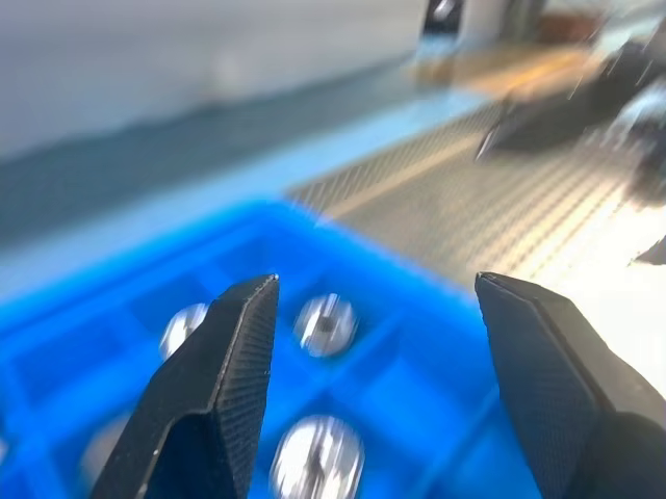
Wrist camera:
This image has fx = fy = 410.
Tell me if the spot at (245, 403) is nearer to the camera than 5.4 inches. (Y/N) Y
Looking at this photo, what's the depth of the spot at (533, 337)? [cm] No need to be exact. Its depth is about 8 centimeters.
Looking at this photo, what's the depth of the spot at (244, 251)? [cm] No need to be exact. Approximately 26 centimeters.
